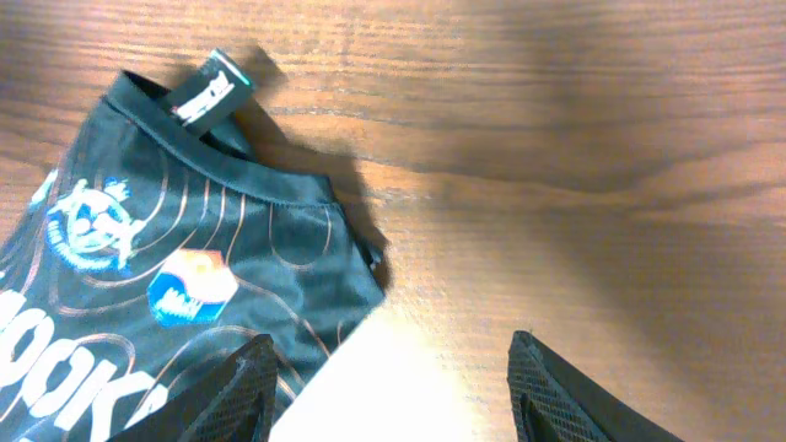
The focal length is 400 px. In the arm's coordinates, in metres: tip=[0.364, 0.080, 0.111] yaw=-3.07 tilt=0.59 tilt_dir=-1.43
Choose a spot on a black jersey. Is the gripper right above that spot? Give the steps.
Black jersey: pixel (184, 249)
Going straight down, the gripper lands at: (400, 319)
Error right in the picture ≈ -0.102 m
Error up in the picture ≈ 0.034 m
Picture right, in the arm's axes = (cos(yaw), sin(yaw)) = (cos(-3.07), sin(-3.07)) = (-0.997, -0.072)
Picture up, in the arm's axes = (-sin(yaw), cos(yaw)) = (0.072, -0.997)
Move = error right × picture right + error up × picture up = -0.102 × (-0.997, -0.072) + 0.034 × (0.072, -0.997) = (0.104, -0.027) m
Target = tip + move = (0.364, 0.080) + (0.104, -0.027) = (0.468, 0.053) m
Distance to move = √(0.104² + (-0.027)²) = 0.107 m
Lined up (within 0.02 m)? 0.107 ≥ 0.02, so no
